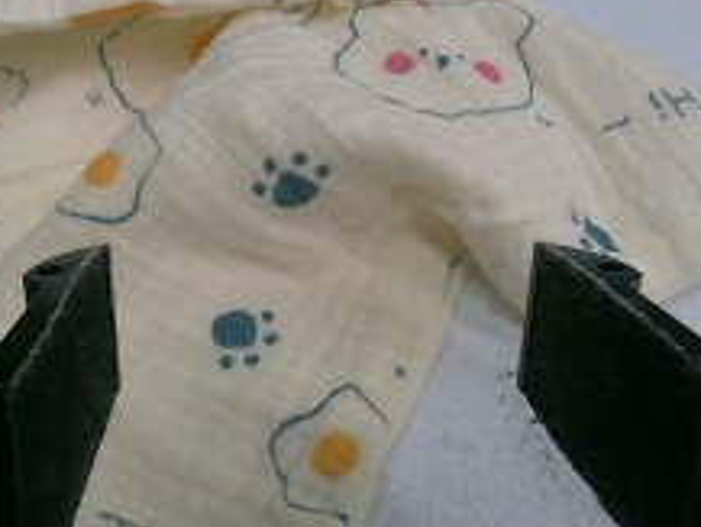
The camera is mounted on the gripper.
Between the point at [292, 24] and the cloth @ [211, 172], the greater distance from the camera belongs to the point at [292, 24].
